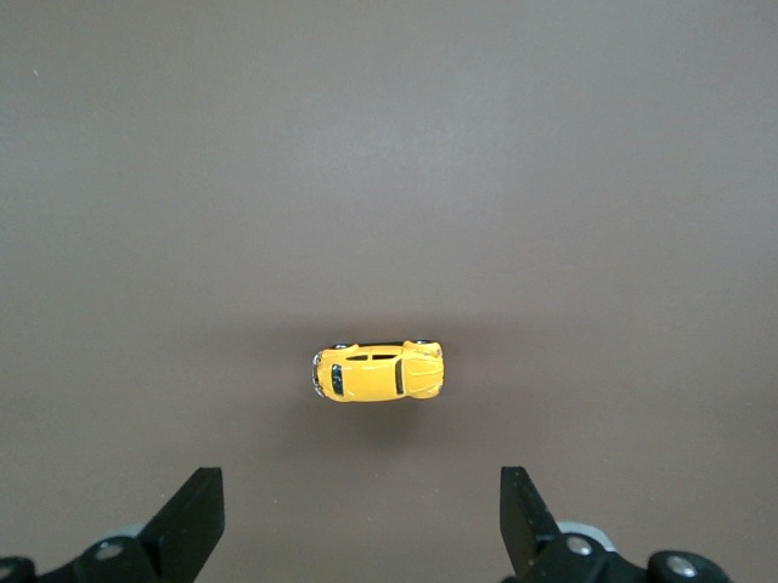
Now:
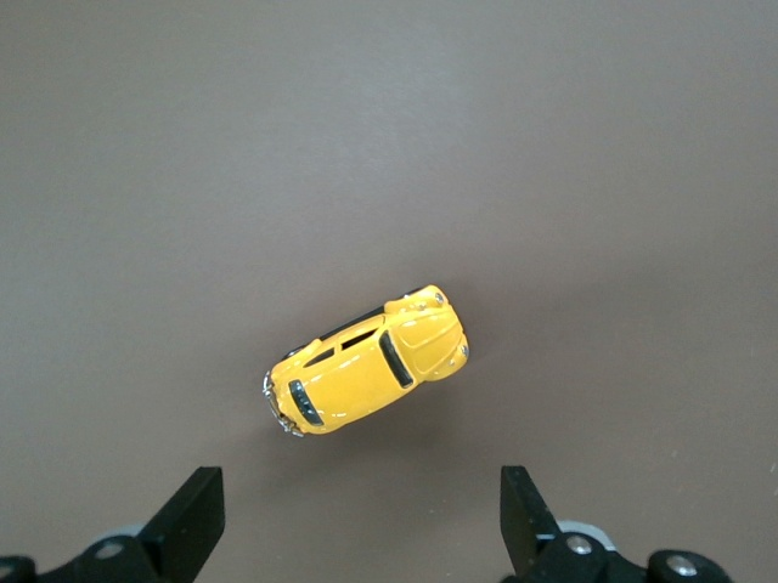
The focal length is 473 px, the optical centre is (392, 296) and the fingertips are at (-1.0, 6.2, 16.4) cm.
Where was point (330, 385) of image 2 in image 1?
[356, 375]
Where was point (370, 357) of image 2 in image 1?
[386, 370]
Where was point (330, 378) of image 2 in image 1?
[357, 371]
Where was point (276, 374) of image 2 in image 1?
[325, 355]
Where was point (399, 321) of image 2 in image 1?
[410, 356]
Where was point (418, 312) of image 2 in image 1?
[423, 356]
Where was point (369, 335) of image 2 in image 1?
[391, 357]
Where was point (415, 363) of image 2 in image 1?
[408, 384]
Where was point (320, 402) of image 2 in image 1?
[346, 382]
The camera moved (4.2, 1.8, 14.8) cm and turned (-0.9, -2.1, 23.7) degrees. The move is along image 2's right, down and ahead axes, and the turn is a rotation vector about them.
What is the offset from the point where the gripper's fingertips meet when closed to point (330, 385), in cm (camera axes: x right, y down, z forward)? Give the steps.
In image 1: (356, 375)
Lens distortion: small
Corrected for the turn = (356, 375) rotated by (0.9, 2.1, -23.7) degrees = (406, 372)
Shift in x = 406 - 330 = 76 px
Pixels from centre = 406 - 392 = 14 px
Depth = (focal length * move right - pixels from centre * move ahead) / shift = (473 * 4.2 - 14 * 14.8) / 76 = (1986.6 - 207.2) / 76 = 1779.4 / 76 = 23.4 cm
Right of the camera = (x - centre x) * depth / focal length = (330 - 392) * 23.4 / 473 = -3.1 cm
Down from the camera = (y - centre y) * depth / focal length = (385 - 296) * 23.4 / 473 = 4.4 cm
From the fingertips = (right, down, depth) - fingertips = (-3.1, 4.4, 23.4) - (-1.0, 6.2, 16.4) = (-2.1, -1.8, 7.0) cm
Between the fingers? no
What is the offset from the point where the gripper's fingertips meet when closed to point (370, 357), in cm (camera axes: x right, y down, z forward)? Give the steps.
In image 1: (386, 370)
Lens distortion: small
Corrected for the turn = (386, 370) rotated by (0.9, 2.1, -23.7) degrees = (432, 355)
Shift in x = 432 - 370 = 62 px
Pixels from centre = 432 - 392 = 40 px
Depth = (focal length * move right - pixels from centre * move ahead) / shift = (473 * 4.2 - 40 * 14.8) / 62 = (1986.6 - 592) / 62 = 1394.6 / 62 = 22.5 cm
Right of the camera = (x - centre x) * depth / focal length = (370 - 392) * 22.5 / 473 = -1.0 cm
Down from the camera = (y - centre y) * depth / focal length = (357 - 296) * 22.5 / 473 = 2.9 cm
From the fingertips = (right, down, depth) - fingertips = (-1.0, 2.9, 22.5) - (-1.0, 6.2, 16.4) = (0.0, -3.3, 6.1) cm
Between the fingers? no
